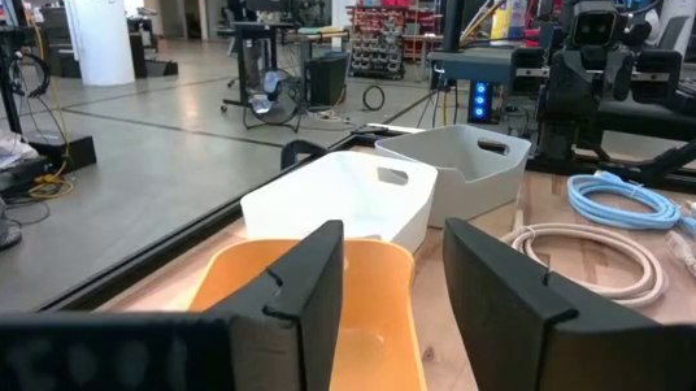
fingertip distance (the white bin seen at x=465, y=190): 359 mm
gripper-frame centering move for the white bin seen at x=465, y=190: 107 mm right / 128 mm down
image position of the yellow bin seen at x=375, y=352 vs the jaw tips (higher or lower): lower
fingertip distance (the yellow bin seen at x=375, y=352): 214 mm
